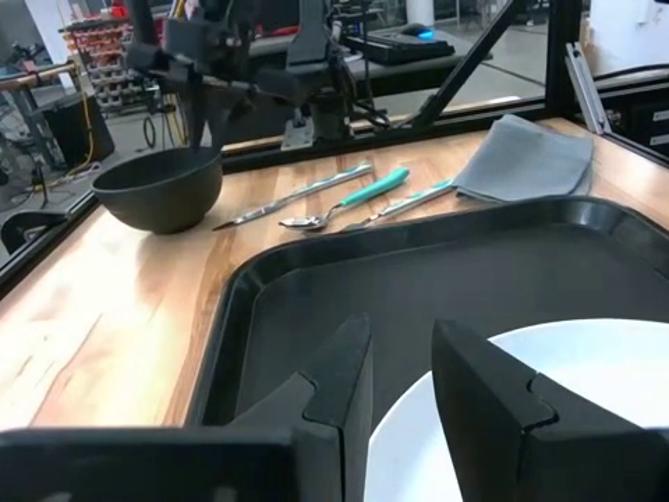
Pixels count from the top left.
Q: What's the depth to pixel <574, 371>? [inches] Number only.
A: 10.1
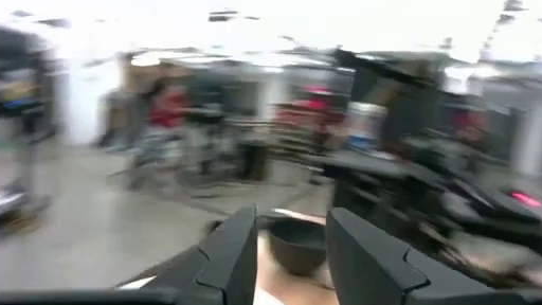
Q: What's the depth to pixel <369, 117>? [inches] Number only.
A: 59.1
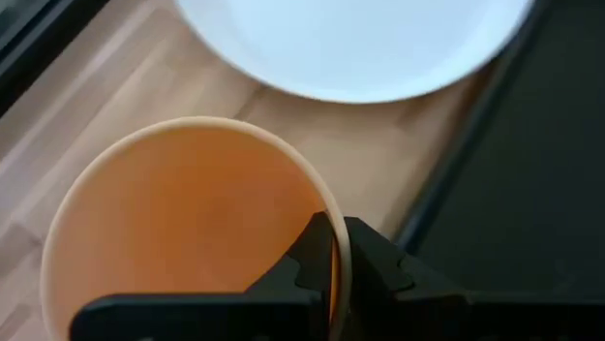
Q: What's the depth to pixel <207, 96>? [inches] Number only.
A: 9.9
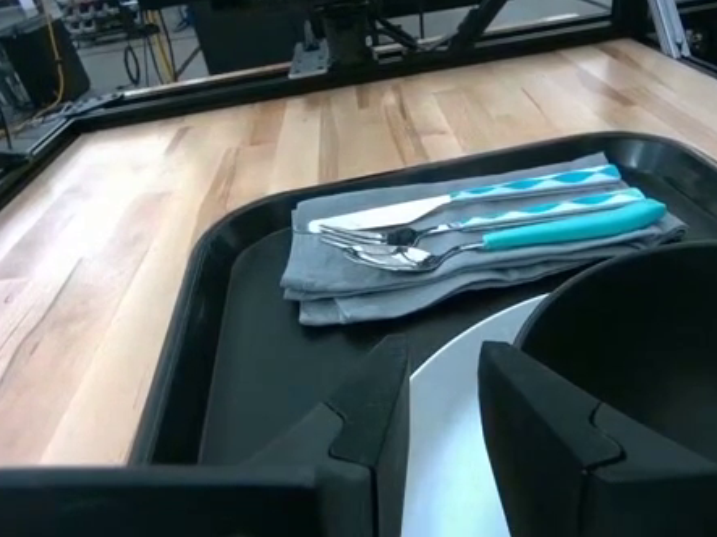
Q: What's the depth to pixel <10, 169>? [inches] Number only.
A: 23.8
